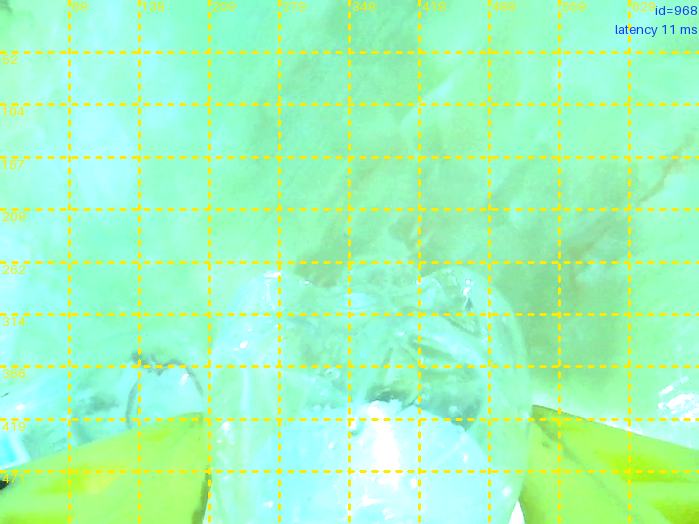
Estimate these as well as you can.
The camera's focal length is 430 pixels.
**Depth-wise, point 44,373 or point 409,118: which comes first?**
point 409,118

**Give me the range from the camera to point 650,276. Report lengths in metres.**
0.087 m

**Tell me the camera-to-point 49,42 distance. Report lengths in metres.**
0.136 m

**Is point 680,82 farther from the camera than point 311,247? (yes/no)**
no

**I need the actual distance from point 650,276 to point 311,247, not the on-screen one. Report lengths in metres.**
0.079 m

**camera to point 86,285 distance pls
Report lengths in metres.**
0.162 m

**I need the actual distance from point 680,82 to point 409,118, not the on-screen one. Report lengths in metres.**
0.051 m

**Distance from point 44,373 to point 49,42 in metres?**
0.140 m

